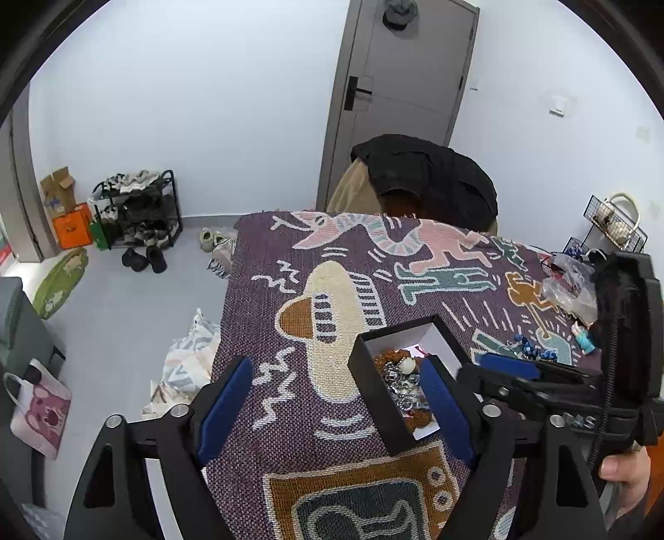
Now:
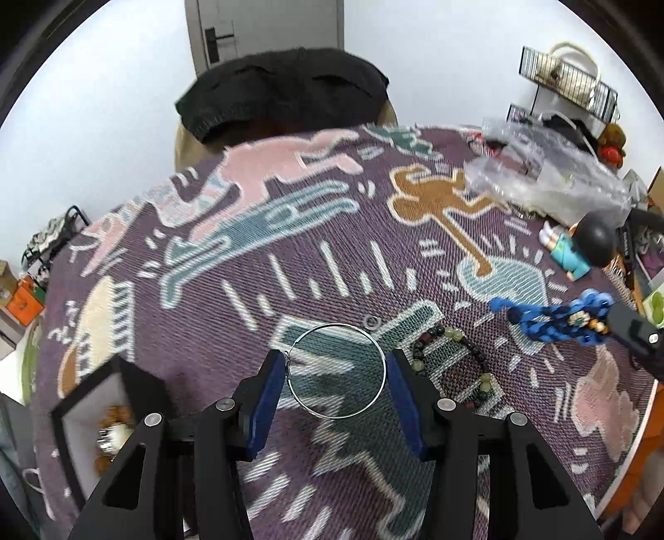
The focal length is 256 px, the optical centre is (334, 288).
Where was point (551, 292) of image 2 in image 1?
[573, 355]
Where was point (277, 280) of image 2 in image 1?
[468, 311]
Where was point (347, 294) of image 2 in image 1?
[497, 327]
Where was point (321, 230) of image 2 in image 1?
[481, 294]
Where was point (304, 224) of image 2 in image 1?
[474, 288]
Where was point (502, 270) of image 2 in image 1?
[553, 338]
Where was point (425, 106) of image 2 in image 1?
[505, 216]
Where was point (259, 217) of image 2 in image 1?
[449, 274]
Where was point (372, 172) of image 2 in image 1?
[496, 269]
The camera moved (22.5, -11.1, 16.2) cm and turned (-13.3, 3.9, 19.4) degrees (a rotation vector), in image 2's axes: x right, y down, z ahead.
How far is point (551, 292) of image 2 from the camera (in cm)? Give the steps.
Match in image 1: (573, 355)
Lens distortion: too large to triangulate
Depth ≈ 19.7 cm
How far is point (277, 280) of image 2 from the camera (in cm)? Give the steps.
Match in image 1: (468, 311)
Lens distortion: too large to triangulate
Depth ≈ 21.2 cm
